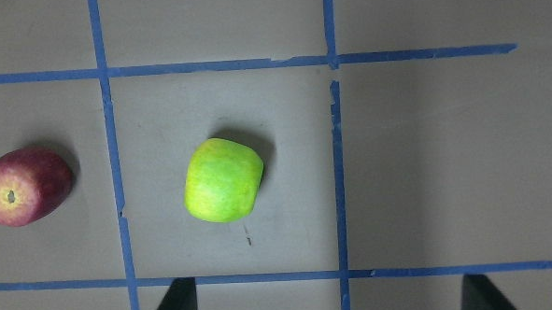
What is the remaining forward travel for the fingers to reach the lime green apple @ x=225, y=170? (Unit: meters) Number only. 0.230
What is the remaining forward travel for the fingers to reach the red apple @ x=32, y=178? (Unit: meters) Number only. 0.251
L/R offset to the lime green apple @ x=225, y=170 from the tips? (Unit: meters) Number only. Positive means left. 0.075
